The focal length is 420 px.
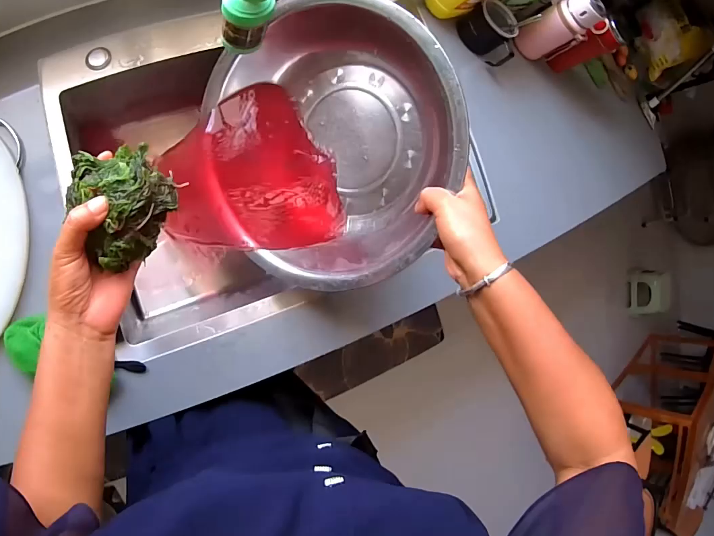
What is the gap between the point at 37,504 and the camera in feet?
0.73

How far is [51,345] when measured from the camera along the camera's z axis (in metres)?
0.26

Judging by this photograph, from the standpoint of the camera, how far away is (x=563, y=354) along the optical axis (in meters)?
0.32

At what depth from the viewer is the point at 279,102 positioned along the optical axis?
538 mm

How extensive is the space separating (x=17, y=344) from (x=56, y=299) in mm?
216

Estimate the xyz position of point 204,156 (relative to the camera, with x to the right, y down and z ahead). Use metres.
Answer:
(-0.202, -0.150, 0.518)

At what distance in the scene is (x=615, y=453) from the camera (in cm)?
27.8

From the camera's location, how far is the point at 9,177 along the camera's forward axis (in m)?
0.37

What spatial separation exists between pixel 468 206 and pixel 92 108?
1.799 ft

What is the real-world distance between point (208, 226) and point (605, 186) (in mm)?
900

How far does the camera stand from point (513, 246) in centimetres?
74.2

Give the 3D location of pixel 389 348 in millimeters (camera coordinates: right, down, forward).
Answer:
(125, 299, 1538)

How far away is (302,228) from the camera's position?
53.9 cm

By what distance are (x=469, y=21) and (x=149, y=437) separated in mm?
850

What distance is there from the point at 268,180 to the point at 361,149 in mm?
128

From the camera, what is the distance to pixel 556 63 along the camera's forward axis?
810 mm

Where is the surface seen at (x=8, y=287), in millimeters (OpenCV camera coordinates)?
(-420, 28, 376)
